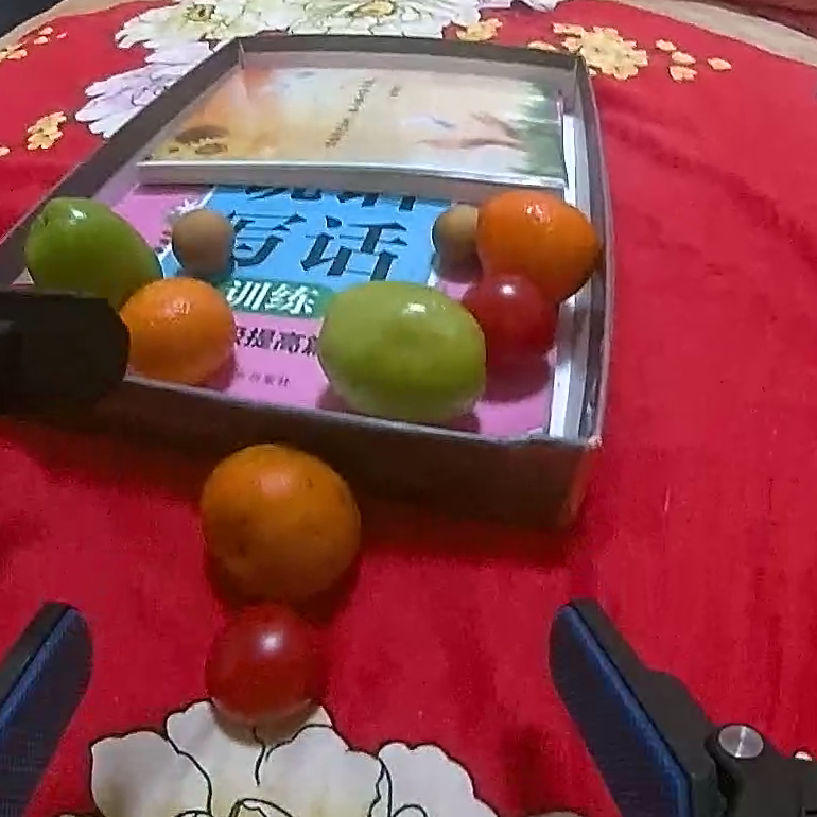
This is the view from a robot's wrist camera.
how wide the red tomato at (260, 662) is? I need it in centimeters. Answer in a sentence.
A grasp on the red tomato at (260, 662) requires a jaw opening of about 2.8 cm.
